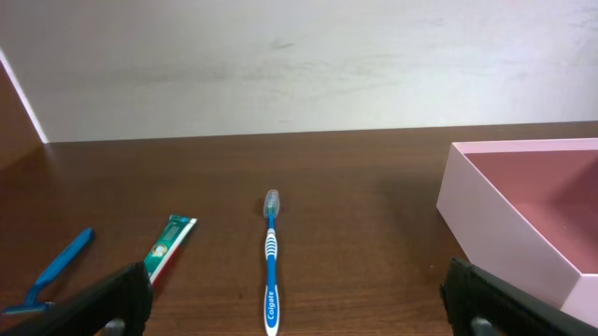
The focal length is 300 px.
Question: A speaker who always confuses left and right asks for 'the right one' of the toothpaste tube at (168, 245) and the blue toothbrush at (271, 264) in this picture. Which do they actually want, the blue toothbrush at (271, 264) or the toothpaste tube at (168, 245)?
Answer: The toothpaste tube.

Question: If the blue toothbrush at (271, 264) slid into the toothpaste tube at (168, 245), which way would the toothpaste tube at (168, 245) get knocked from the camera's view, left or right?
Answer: Left.

